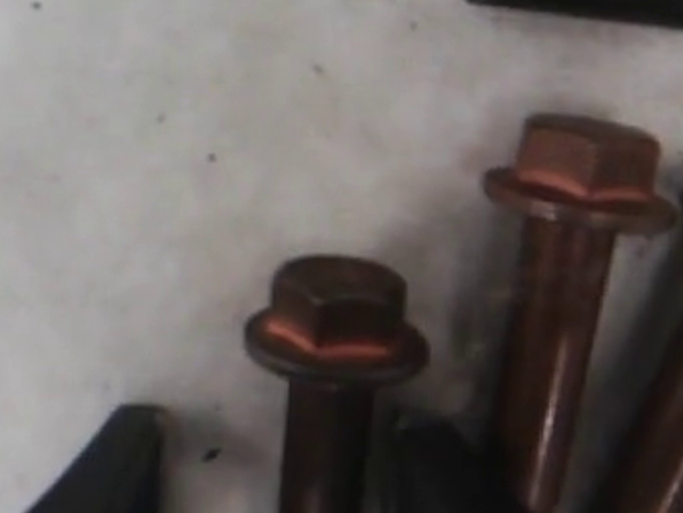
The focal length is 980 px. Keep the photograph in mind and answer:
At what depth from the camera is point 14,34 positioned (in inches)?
4.11

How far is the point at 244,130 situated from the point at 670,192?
0.052 m

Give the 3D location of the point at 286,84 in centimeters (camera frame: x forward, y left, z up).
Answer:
(11.1, 0.6, 2.0)

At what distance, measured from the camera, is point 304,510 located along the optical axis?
4.41 inches

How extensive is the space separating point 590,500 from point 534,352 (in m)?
0.029

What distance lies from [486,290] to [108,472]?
0.050 meters

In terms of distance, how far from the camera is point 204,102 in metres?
0.110

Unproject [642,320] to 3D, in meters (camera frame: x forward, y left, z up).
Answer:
(0.126, -0.037, -0.008)

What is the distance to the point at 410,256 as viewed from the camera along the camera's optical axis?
0.118 metres

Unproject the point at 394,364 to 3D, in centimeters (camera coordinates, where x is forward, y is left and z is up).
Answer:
(10.4, -0.5, -1.1)

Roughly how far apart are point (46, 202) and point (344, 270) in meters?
0.035

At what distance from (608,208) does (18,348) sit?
0.067m

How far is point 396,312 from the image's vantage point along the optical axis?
0.106 metres

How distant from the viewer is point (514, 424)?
113 mm

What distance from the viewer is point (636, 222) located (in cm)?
10.4

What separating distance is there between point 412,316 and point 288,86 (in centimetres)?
3.2

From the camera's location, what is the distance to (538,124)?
0.106m

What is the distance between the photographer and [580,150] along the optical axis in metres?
0.103

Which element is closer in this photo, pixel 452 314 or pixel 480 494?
pixel 480 494
